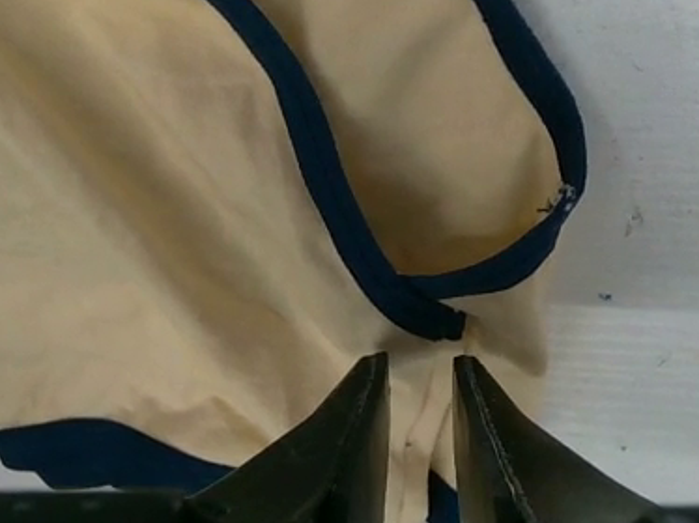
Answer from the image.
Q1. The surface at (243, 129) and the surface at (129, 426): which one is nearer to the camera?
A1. The surface at (243, 129) sits closer.

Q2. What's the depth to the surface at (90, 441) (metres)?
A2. It's about 0.212 m away.

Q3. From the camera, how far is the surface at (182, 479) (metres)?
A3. Around 0.206 m.

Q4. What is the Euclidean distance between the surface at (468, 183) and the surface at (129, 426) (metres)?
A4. approx 0.118 m

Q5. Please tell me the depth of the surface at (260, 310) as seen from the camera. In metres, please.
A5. The camera is 0.169 m from the surface at (260, 310).

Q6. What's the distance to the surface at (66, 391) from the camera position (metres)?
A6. I'd say 0.203 m.

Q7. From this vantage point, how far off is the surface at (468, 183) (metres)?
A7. Estimated at 0.146 m.

